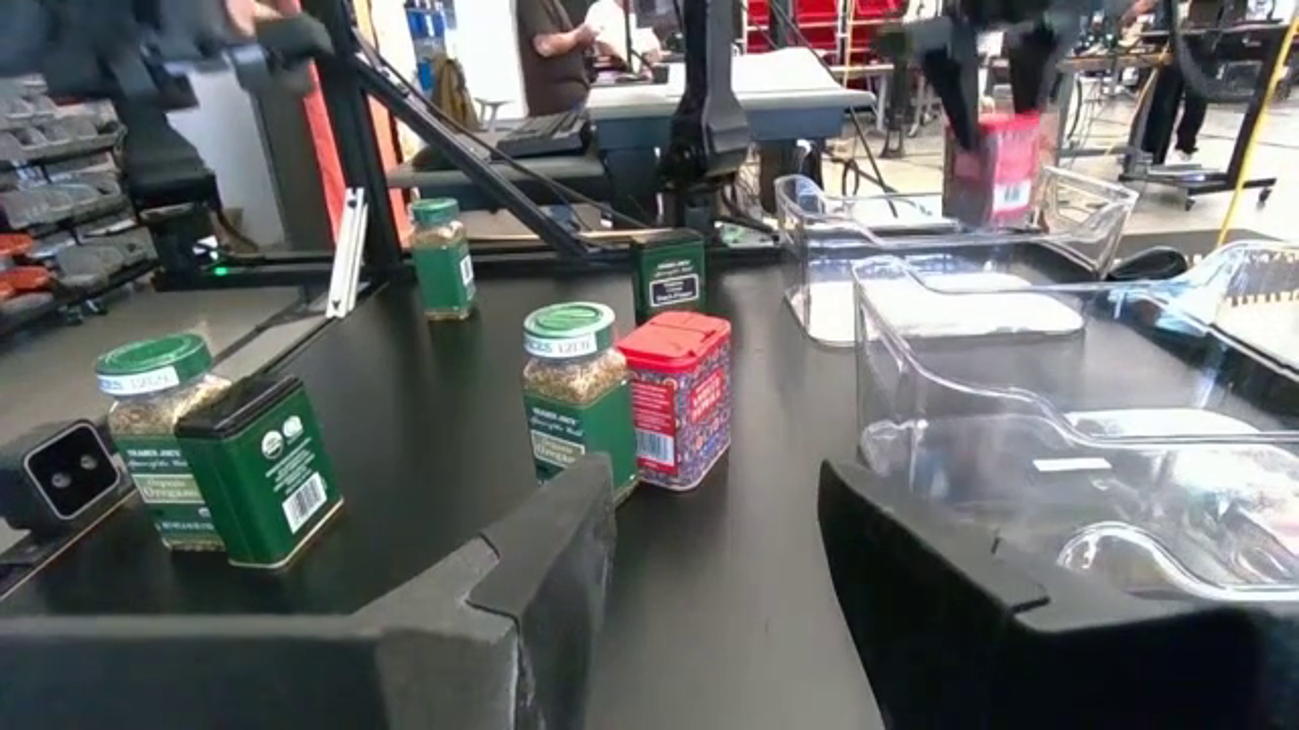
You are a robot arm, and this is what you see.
Query: If this picture were rotated 180 degrees, would the green-lidded oregano jar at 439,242 end up to the left or right of the green lid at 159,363?
Result: left
Query: Tallying items from right to left across the image, does the green lid get tallied before the green-lidded oregano jar?
Result: no
Query: With fake shallow focus locked on the nearest part of the scene, which of the green lid or the green-lidded oregano jar would look crisper?
Result: the green lid
Query: If a fog effect that thickens with distance were added to this image, which of the green lid or the green-lidded oregano jar would stay more clearly visible?
Result: the green lid
Query: Holding which one near the lens would let the robot see less of the scene, the green lid or the red-topped container at 674,347?
Result: the red-topped container
Query: To drag a selection box from the center of the green-lidded oregano jar to the center of the green lid in top-origin pixel coordinates, would the y displacement be negative or positive?
Result: positive
